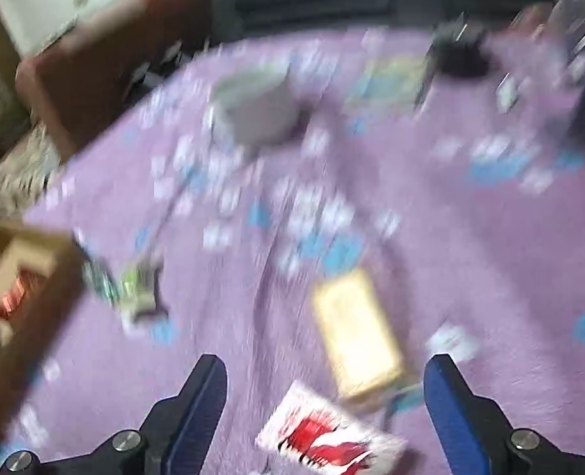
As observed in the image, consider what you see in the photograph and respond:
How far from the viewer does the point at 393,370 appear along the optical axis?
18.0 centimetres

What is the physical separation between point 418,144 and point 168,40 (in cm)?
154.8

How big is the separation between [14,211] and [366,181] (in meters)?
2.518

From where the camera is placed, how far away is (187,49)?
1553 millimetres

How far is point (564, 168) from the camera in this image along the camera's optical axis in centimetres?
24.7

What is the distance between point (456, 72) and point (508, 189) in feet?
0.622

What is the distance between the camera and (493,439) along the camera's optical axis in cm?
6.8

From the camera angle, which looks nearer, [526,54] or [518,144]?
[518,144]

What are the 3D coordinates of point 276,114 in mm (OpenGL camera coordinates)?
(-16, 116, -358)

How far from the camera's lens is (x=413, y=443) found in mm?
160

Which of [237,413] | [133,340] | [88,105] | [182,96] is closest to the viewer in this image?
[237,413]

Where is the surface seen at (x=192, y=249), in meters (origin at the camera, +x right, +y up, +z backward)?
(-0.078, -0.009, -0.300)

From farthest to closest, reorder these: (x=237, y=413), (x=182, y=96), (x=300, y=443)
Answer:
(x=182, y=96) → (x=237, y=413) → (x=300, y=443)

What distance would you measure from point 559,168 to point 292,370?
245mm

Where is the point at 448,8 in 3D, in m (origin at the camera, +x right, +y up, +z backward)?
(0.487, 0.759, -1.052)

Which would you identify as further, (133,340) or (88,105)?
(88,105)

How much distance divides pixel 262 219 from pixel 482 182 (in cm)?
16.7

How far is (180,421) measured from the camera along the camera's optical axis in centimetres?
7.9

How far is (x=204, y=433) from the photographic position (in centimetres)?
8.5

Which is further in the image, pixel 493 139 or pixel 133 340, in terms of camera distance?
pixel 493 139

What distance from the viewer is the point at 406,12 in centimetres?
112.5

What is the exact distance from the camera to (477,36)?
0.339 metres

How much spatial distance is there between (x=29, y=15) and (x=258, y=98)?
3.224m
